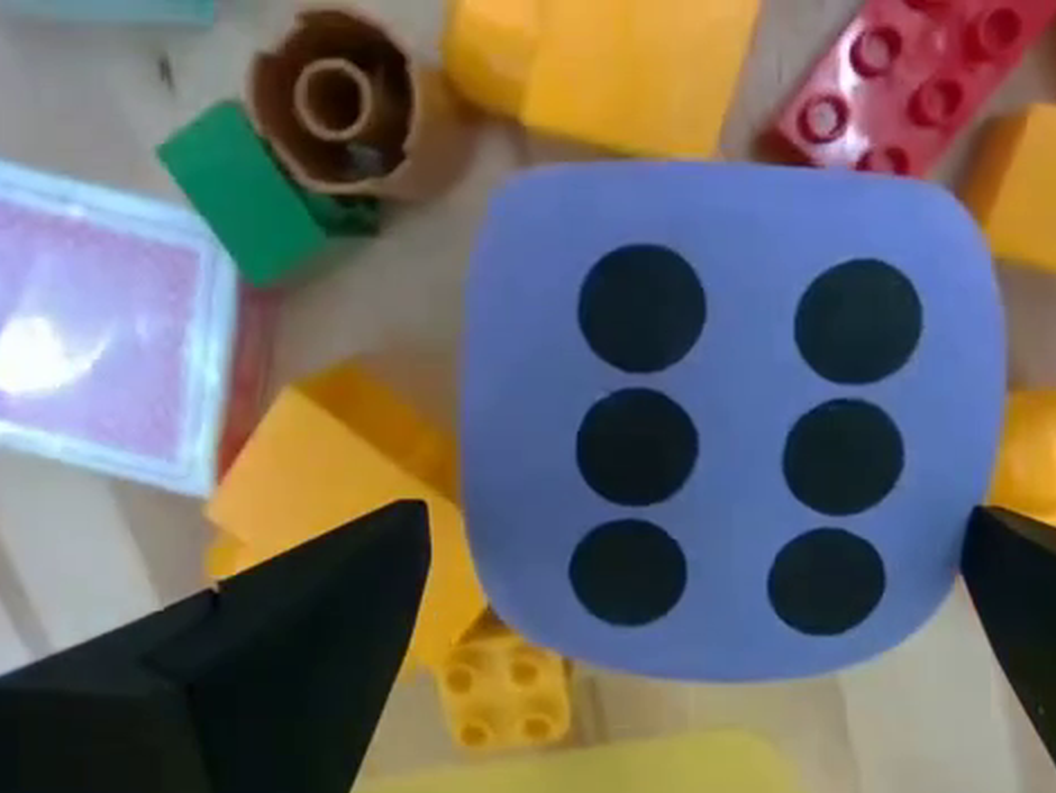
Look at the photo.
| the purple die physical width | 7.6 cm |
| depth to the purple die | 10.1 cm |
